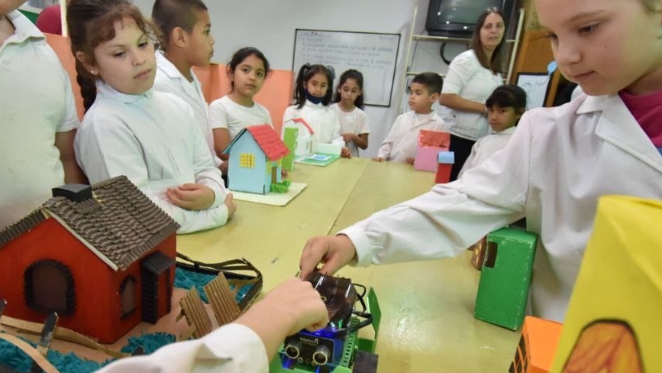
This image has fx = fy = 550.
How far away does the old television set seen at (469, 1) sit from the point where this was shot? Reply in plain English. From the lens, the old television set seen at (469, 1) is about 347.5 cm away.
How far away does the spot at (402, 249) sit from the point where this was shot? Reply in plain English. From the lens, the spot at (402, 249) is about 89.6 cm away.
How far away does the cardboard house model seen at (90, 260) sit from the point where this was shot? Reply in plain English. From the lens, the cardboard house model seen at (90, 260) is about 68.6 cm away.
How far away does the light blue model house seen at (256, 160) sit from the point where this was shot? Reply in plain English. From the lens, the light blue model house seen at (256, 160) is about 150.2 cm away.
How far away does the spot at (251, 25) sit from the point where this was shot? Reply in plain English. From the lens, the spot at (251, 25) is about 435.5 cm away.
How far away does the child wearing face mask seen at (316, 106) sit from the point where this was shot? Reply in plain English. From the lens, the child wearing face mask seen at (316, 106) is about 271.3 cm away.
